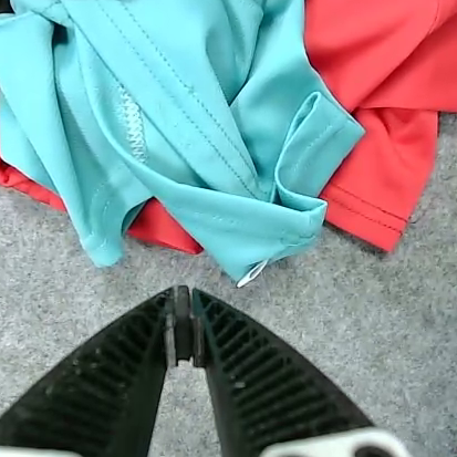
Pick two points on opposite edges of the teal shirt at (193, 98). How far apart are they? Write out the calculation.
Physical size ≈ 12.3 cm
Edge pixels: (23, 173), (304, 51)
Apparent size = √((304 - 23)² + (173 - 51)²) = 306 px
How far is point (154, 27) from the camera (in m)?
0.177
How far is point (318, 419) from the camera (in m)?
0.085
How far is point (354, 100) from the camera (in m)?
0.222
